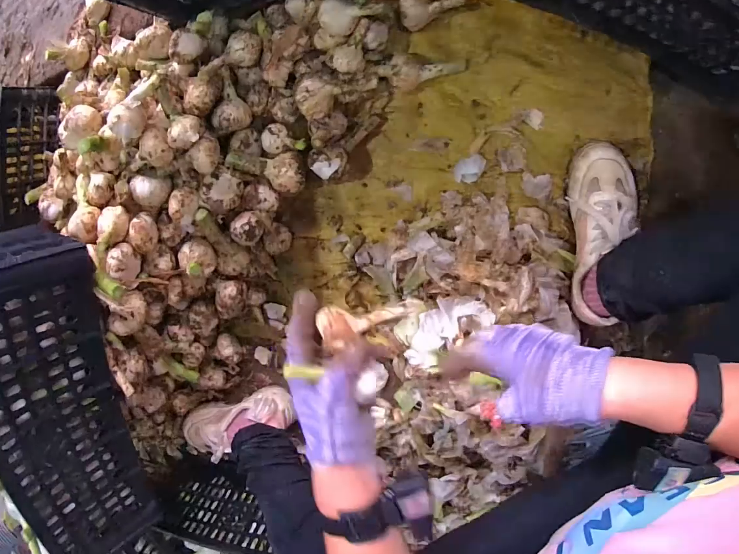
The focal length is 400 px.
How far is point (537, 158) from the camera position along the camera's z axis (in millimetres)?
471

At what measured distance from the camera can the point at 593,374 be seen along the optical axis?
23.3cm

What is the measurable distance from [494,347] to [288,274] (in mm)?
405

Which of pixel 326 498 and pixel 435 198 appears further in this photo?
pixel 435 198

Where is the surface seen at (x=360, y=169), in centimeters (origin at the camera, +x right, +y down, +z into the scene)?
(-1.5, -14.7, 53.7)

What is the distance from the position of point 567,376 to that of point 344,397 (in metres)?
0.173

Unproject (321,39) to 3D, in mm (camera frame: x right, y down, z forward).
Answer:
(-71, -289, 430)

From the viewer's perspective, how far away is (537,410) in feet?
0.826

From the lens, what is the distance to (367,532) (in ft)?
0.991

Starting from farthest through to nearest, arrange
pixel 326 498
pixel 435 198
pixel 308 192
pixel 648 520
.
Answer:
pixel 308 192 → pixel 435 198 → pixel 326 498 → pixel 648 520

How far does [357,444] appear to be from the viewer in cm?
31.9

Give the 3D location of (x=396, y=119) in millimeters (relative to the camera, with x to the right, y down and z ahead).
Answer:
(31, -210, 507)

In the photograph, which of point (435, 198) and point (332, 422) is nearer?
point (332, 422)

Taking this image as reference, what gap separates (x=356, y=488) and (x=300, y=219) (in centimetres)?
39.5

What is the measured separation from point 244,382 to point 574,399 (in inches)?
24.13

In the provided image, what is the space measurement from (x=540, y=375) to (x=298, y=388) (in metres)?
0.198

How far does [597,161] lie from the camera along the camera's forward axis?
0.431 metres

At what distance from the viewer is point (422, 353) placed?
0.492m

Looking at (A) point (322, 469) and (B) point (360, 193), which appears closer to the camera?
(A) point (322, 469)

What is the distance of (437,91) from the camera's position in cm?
48.1

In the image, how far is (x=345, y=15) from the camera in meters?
0.384

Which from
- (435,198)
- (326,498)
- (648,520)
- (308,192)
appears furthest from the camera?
(308,192)

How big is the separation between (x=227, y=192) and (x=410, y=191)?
0.813ft
